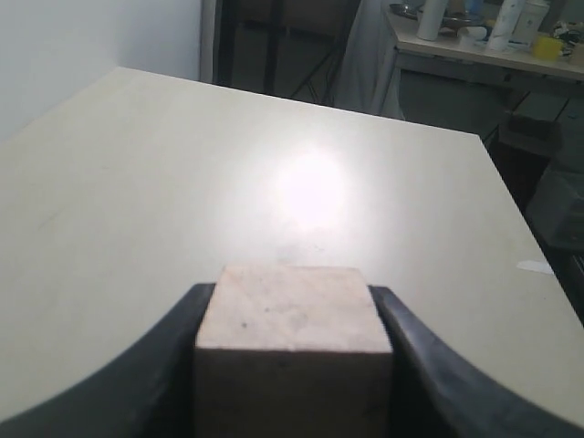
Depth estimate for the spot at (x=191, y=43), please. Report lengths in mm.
~1281 millimetres.

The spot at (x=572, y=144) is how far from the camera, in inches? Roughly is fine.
~88 inches.

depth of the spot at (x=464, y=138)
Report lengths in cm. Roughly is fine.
~83 centimetres.

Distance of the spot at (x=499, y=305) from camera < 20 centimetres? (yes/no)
No.

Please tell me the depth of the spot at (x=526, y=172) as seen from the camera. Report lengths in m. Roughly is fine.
~2.05 metres.

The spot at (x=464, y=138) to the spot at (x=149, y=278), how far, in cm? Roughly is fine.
~64 centimetres.

